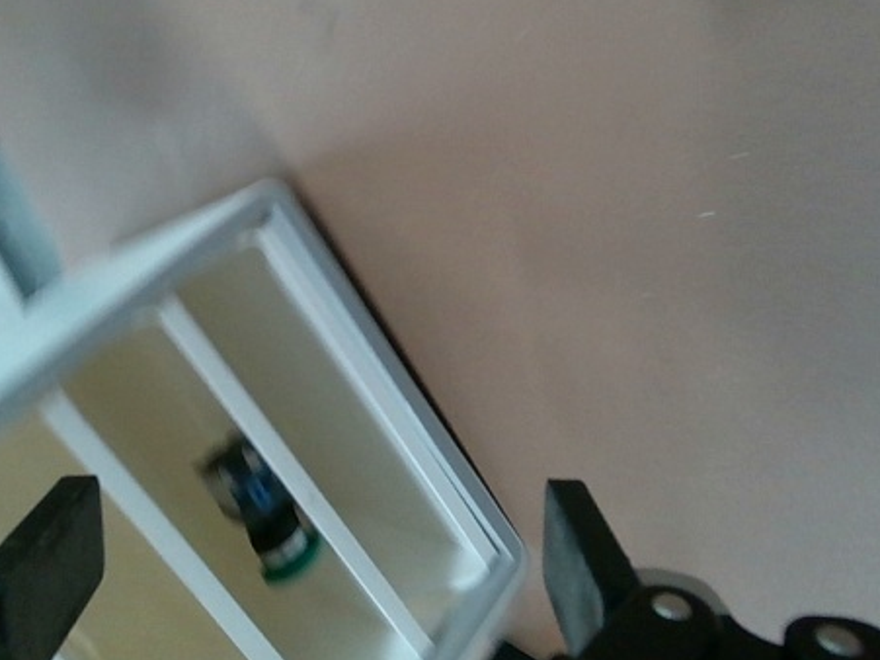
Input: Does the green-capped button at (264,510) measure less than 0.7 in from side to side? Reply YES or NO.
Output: NO.
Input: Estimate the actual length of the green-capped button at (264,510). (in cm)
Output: 7.9 cm.
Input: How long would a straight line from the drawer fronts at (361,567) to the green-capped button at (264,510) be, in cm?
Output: 6.1 cm.
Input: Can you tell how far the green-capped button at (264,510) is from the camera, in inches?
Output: 15.9 in.
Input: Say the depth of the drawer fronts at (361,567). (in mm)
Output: 405 mm.
